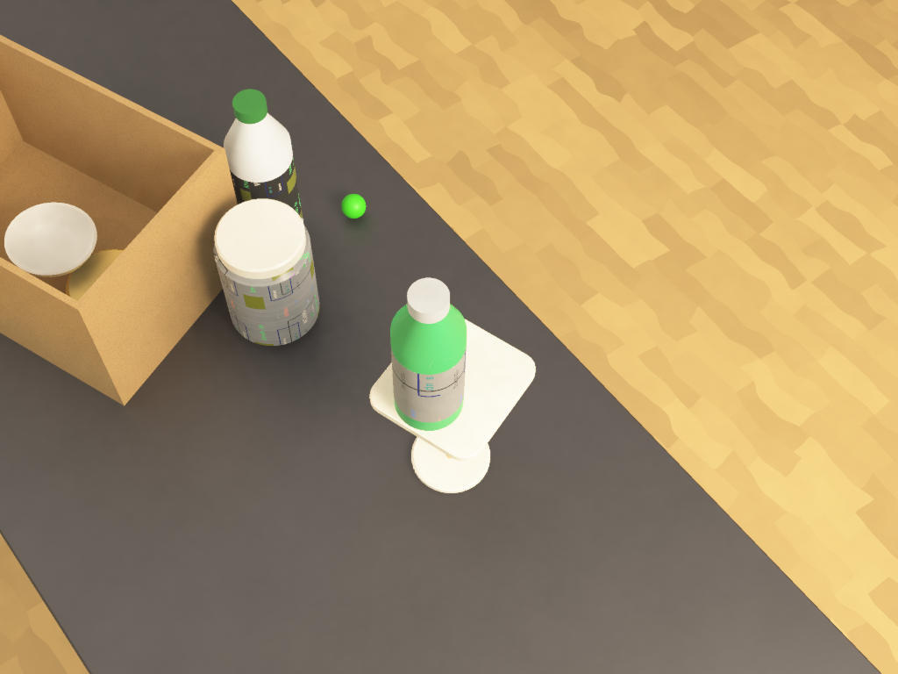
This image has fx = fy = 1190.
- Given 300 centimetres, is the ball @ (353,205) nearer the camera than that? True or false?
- true
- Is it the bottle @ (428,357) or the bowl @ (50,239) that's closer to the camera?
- the bottle
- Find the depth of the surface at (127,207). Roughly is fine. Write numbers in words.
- one hundred twenty-four centimetres
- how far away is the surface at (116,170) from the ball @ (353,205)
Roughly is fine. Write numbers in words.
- twenty-four centimetres
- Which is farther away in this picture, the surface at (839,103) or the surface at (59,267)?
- the surface at (839,103)
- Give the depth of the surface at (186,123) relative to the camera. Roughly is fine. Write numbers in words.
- one hundred thirty centimetres
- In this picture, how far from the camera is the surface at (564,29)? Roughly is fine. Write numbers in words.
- two hundred thirty-five centimetres
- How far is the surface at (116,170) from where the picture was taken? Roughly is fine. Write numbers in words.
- one hundred twenty-one centimetres
